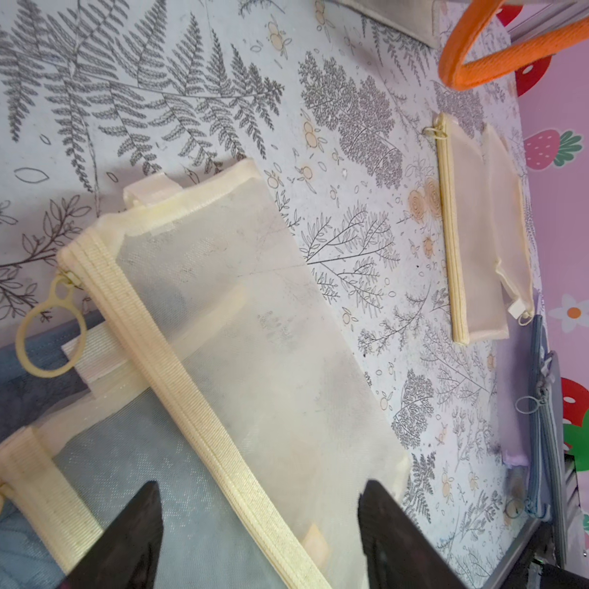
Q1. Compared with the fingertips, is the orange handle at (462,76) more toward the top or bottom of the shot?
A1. top

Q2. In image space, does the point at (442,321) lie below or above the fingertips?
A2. above

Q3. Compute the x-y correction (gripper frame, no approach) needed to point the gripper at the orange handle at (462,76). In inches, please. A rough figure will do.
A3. right by 5 inches, then up by 5 inches

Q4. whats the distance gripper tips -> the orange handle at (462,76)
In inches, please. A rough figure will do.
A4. 11 inches

